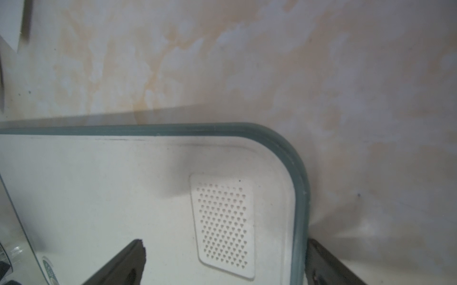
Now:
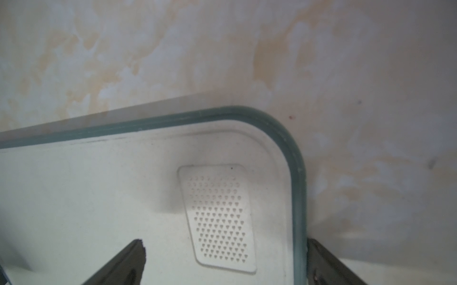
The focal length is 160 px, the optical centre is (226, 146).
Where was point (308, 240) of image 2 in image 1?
on the gripper
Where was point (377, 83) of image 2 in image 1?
[200, 112]
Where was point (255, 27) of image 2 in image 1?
[134, 92]
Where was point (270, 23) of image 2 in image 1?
[139, 89]
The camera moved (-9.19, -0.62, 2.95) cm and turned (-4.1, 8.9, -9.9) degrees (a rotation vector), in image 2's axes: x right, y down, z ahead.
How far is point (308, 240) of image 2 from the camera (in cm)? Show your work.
Match in image 1: it moves with the camera, so can't triangulate
Depth ≈ 8.9 cm
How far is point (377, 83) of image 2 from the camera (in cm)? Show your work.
Match in image 1: (200, 112)
Lens distortion: small
With the camera's turn undone = (200, 112) rotated by (4.1, -8.9, 9.9) degrees = (181, 92)
Parallax in x = 181 - 377 = -196 px
Pixels from centre = 181 - 226 = -45 px
Depth = (focal length · move right - pixels from centre · move ahead) / parallax = (160 · (-9.19) - (-45) · 2.95) / (-196) = (-1470.4 - (-132.75)) / (-196) = -1337.65 / (-196) = 6.8 cm
